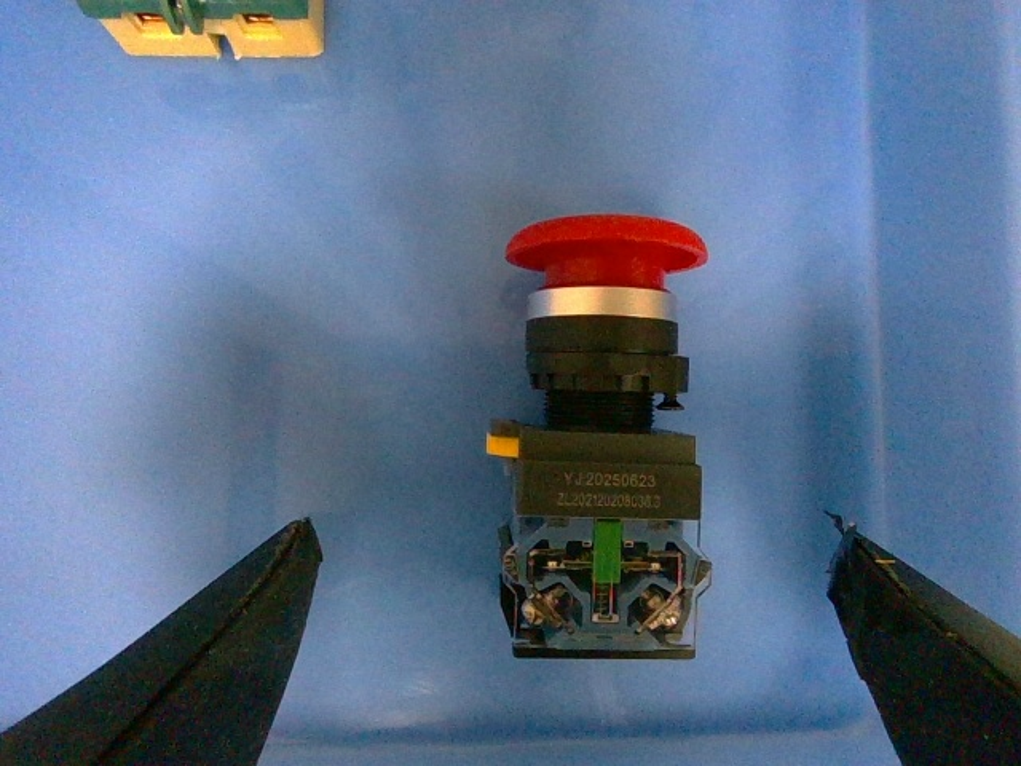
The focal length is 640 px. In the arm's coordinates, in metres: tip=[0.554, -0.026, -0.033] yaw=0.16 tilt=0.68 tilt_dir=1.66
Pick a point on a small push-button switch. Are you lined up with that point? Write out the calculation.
Small push-button switch: pixel (607, 481)
Where the gripper would land if lowered vertically: (565, 526)
Offset right in the image ≈ 0.006 m
Offset up in the image ≈ 0.008 m
Image right, in the arm's axes = (cos(yaw), sin(yaw)) = (cos(0.16), sin(0.16)) = (0.987, 0.159)
Image up, in the arm's axes = (-sin(yaw), cos(yaw)) = (-0.159, 0.987)
Move = offset right × image right + offset up × image up = 0.006 × (0.987, 0.159) + 0.008 × (-0.159, 0.987) = (0.005, 0.009) m
New position = tip + move = (0.554, -0.026) + (0.005, 0.009) = (0.559, -0.017) m
Distance to move = √(0.005² + 0.009²) = 0.010 m
Lined up (within 0.02 m)? 0.010 < 0.02, so yes
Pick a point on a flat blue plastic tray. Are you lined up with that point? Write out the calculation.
Flat blue plastic tray: pixel (241, 353)
Where the gripper would land if lowered vertically: (565, 526)
Offset right in the image ≈ -0.064 m
Offset up in the image ≈ 0.034 m
Image right, in the arm's axes = (cos(yaw), sin(yaw)) = (cos(0.16), sin(0.16)) = (0.987, 0.159)
Image up, in the arm's axes = (-sin(yaw), cos(yaw)) = (-0.159, 0.987)
Move = offset right × image right + offset up × image up = -0.064 × (0.987, 0.159) + 0.034 × (-0.159, 0.987) = (-0.069, 0.023) m
New position = tip + move = (0.554, -0.026) + (-0.069, 0.023) = (0.485, -0.003) m
Distance to move = √((-0.069)² + 0.023²) = 0.073 m
Lined up (within 0.02 m)? 0.073 ≥ 0.02, so no
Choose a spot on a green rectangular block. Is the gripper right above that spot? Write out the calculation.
Green rectangular block: pixel (201, 24)
Where the gripper would land if lowered vertically: (565, 526)
Offset right in the image ≈ -0.072 m
Offset up in the image ≈ 0.096 m
Image right, in the arm's axes = (cos(yaw), sin(yaw)) = (cos(0.16), sin(0.16)) = (0.987, 0.159)
Image up, in the arm's axes = (-sin(yaw), cos(yaw)) = (-0.159, 0.987)
Move = offset right × image right + offset up × image up = -0.072 × (0.987, 0.159) + 0.096 × (-0.159, 0.987) = (-0.086, 0.083) m
New position = tip + move = (0.554, -0.026) + (-0.086, 0.083) = (0.468, 0.057) m
Distance to move = √((-0.086)² + 0.083²) = 0.120 m
Lined up (within 0.02 m)? 0.120 ≥ 0.02, so no
